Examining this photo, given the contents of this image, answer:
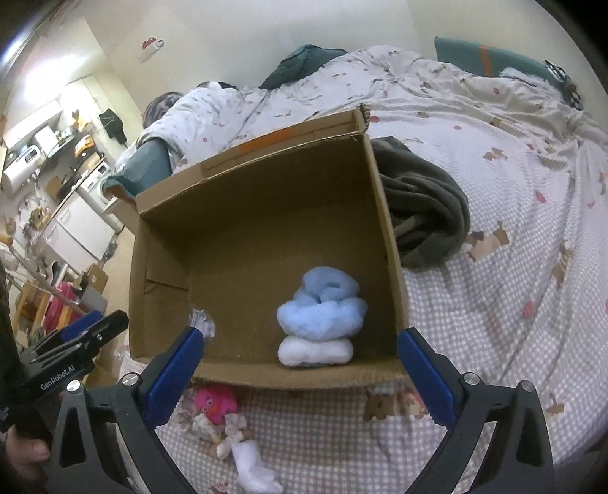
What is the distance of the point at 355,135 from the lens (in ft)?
0.537

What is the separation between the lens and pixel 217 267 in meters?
0.310

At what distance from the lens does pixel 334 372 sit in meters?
0.160

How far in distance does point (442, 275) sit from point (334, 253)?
0.427 feet

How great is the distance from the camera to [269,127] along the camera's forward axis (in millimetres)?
747

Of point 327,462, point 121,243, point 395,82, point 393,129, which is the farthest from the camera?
point 121,243

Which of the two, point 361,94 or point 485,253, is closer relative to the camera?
point 485,253

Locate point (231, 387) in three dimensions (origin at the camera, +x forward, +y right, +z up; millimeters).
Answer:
(239, -83, -146)

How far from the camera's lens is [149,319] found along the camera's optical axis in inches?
9.58

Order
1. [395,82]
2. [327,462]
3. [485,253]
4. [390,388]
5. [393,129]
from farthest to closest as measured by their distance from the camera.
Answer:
[395,82]
[393,129]
[485,253]
[390,388]
[327,462]

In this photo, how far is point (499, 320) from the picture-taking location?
17.2 cm

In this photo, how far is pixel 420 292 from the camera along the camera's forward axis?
23.4cm

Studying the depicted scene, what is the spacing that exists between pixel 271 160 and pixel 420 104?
0.607m

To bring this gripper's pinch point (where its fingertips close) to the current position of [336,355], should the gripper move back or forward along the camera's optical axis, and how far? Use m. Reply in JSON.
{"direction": "forward", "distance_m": 0.049}

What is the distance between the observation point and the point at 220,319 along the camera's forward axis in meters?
0.287

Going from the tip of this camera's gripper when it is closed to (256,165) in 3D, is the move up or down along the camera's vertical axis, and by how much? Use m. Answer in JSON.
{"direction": "up", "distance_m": 0.125}

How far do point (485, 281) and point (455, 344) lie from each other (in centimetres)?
8.4

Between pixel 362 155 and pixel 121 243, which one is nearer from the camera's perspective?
pixel 362 155

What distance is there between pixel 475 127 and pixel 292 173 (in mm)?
484

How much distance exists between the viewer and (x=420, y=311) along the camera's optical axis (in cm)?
22.3

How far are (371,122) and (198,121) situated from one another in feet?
2.233

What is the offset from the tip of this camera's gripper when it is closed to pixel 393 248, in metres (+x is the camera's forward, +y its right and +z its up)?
(0.011, 0.057, 0.046)

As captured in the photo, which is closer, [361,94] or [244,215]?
[244,215]

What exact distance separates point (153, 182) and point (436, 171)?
27.32 inches

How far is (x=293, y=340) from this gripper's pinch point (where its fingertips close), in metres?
0.068

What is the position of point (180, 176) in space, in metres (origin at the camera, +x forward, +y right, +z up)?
(0.336, -0.205, 0.146)

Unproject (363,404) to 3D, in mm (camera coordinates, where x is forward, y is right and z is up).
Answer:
(185, 58, -132)
